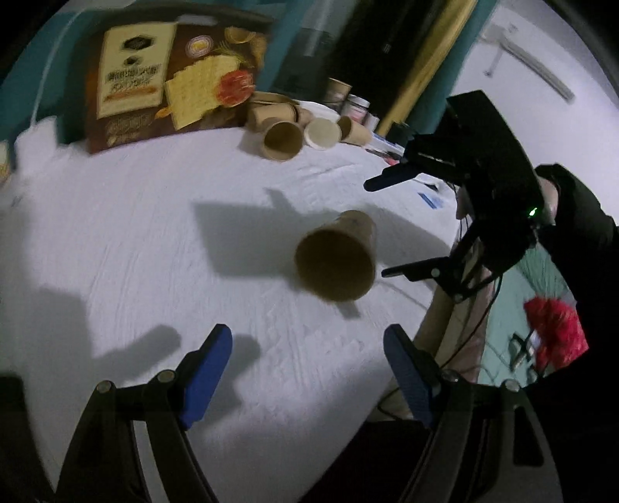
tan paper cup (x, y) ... [336, 263]
